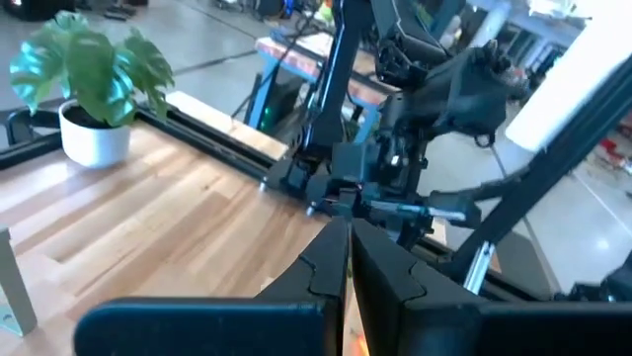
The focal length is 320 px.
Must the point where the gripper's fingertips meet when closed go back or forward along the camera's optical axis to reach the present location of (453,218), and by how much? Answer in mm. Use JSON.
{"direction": "forward", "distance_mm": 177}

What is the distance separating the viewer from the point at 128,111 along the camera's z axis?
1.384 feet

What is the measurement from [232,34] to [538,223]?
14.738 ft

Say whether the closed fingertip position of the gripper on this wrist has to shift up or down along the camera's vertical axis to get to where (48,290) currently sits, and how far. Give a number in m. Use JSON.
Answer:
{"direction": "down", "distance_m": 0.106}

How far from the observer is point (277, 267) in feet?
1.661

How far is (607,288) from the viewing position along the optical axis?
0.573 metres

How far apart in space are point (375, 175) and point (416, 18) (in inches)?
9.59

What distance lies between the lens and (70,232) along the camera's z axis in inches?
16.63

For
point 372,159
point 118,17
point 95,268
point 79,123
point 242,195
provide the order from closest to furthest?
1. point 372,159
2. point 95,268
3. point 79,123
4. point 242,195
5. point 118,17

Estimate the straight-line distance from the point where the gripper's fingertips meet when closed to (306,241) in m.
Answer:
0.475

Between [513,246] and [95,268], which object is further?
[513,246]

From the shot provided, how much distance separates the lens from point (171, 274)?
429mm

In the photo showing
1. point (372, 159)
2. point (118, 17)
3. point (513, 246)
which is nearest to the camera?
point (372, 159)

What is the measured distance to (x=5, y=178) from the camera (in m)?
0.453

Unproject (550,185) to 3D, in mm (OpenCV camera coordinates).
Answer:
(372, 8, 505)

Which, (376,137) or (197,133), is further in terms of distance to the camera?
(197,133)

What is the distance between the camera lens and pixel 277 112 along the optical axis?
6.993 ft

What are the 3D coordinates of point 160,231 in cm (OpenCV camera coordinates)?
(-23.6, 7.7, 47.7)

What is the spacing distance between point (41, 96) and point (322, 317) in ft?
1.703

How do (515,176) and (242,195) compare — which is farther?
(242,195)

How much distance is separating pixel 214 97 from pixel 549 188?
107.91 inches

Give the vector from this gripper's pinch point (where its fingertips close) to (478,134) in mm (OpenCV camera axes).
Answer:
(141, -62, 189)

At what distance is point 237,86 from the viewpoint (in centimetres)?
318.2

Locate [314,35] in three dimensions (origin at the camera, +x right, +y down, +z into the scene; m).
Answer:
(-0.022, -0.950, 2.082)

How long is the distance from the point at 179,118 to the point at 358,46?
421 mm

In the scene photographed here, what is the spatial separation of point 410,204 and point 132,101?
14.82 inches

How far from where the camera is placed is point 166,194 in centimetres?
54.0
